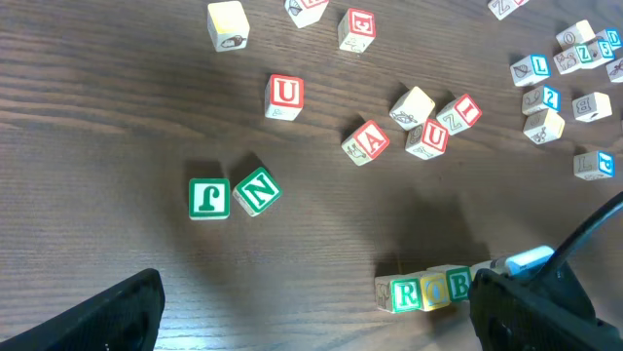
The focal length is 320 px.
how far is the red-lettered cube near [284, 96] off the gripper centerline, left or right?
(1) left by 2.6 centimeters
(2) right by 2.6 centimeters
1
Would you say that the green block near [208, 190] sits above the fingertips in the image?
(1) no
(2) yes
2
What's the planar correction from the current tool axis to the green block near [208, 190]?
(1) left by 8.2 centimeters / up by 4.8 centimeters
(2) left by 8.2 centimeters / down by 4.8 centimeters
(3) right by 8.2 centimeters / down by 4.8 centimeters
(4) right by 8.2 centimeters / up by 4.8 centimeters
2
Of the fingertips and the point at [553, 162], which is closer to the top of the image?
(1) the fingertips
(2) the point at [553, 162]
2
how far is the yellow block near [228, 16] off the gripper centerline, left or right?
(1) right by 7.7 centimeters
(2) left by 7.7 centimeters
2
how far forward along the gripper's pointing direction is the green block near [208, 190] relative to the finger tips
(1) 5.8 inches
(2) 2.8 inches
1
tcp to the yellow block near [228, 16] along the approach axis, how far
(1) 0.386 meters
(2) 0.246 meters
2
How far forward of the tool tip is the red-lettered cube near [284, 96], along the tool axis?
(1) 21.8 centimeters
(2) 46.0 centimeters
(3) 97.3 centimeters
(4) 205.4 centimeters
1
